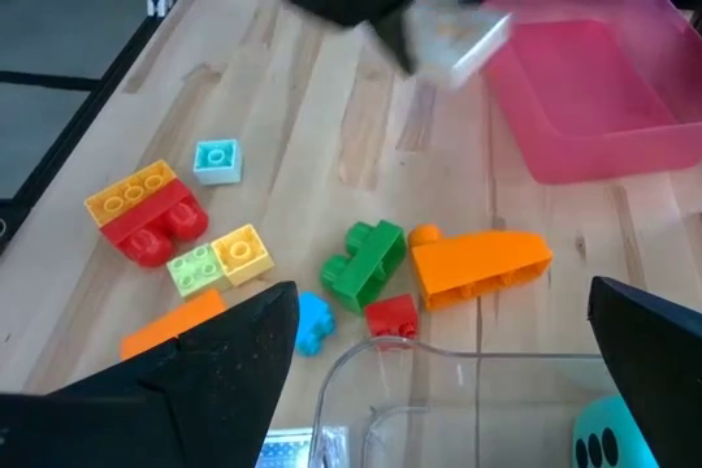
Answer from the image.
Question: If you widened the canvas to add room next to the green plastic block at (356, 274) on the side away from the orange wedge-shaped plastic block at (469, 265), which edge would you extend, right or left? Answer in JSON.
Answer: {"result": "left"}

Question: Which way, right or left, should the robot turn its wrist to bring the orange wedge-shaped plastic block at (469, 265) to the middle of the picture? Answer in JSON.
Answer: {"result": "right"}

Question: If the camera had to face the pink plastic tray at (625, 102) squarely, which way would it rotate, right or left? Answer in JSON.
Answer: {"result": "right"}

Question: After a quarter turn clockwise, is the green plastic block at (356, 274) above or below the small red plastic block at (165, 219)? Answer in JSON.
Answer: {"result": "below"}

